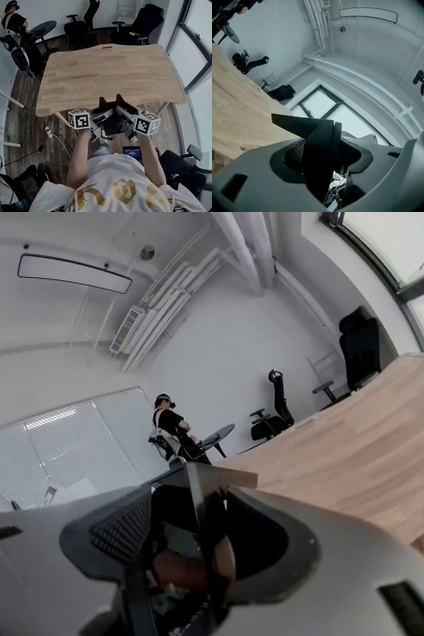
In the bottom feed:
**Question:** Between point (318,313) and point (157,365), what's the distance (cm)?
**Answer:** Roughly 272.5 cm in a straight line.

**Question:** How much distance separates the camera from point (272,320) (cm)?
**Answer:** I'd estimate 198.2 cm.

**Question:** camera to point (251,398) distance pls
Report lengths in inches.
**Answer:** Maybe 96.8 in.

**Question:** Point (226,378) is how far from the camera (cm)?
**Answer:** About 249.8 cm.

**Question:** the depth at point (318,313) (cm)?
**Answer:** 140.0 cm, roughly.

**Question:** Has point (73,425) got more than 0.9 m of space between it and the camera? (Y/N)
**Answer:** Y.

